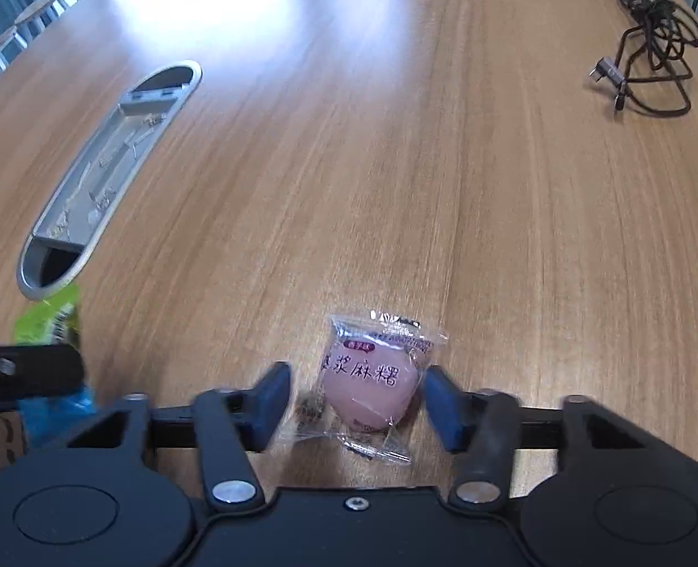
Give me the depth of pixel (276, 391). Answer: Approx. 11.5 centimeters.
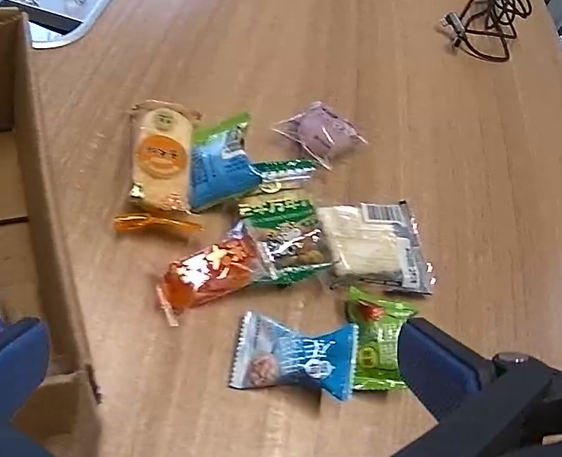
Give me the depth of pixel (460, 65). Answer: Approx. 55.9 centimeters.
